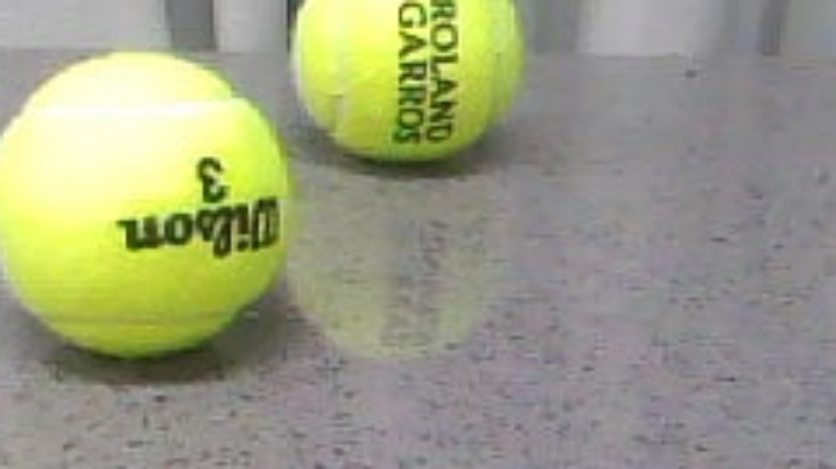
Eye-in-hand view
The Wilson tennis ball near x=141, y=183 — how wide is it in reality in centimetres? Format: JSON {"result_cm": 6.5}
